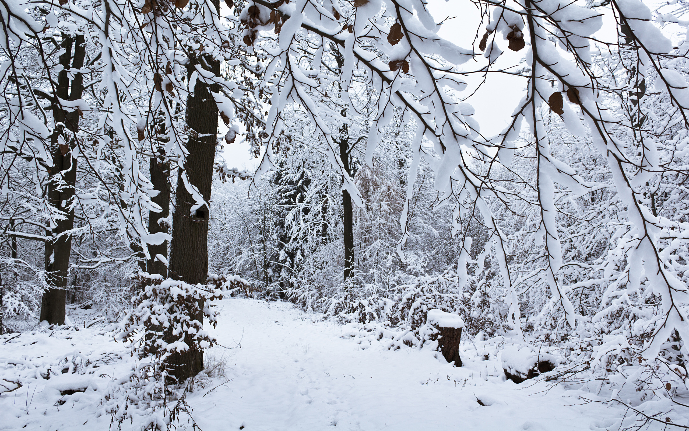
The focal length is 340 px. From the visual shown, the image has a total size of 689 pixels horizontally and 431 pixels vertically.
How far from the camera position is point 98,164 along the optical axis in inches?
301

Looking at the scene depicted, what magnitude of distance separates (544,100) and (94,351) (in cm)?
686

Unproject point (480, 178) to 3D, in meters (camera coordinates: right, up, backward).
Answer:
(0.60, 0.16, -1.52)

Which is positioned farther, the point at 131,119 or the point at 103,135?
the point at 103,135

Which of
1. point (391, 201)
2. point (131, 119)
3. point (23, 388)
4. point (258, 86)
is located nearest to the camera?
point (258, 86)

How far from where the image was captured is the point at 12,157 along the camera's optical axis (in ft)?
22.8

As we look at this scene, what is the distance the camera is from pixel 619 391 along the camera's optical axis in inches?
136

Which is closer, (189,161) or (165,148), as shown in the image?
(165,148)

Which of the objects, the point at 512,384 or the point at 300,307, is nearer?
the point at 512,384

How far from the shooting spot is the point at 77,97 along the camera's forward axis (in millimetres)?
7406

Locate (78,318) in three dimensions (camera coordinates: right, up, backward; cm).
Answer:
(-952, -369, -1227)

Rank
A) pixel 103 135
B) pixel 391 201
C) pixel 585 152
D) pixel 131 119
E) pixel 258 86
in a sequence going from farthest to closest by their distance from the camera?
1. pixel 391 201
2. pixel 585 152
3. pixel 103 135
4. pixel 131 119
5. pixel 258 86

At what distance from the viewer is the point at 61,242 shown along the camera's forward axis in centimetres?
774

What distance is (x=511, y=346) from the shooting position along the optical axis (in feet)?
16.4

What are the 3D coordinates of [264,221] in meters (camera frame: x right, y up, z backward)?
(-4.54, -0.36, -19.36)

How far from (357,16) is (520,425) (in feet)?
12.4

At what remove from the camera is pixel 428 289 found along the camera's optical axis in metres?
7.94

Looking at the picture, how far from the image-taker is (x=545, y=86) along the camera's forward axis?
1.11 metres

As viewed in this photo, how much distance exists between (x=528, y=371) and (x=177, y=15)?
17.4 ft

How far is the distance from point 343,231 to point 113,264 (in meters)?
9.38

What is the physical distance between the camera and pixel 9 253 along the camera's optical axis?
12.0 m

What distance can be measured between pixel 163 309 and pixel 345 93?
3.18 meters

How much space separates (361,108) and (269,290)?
14134 mm
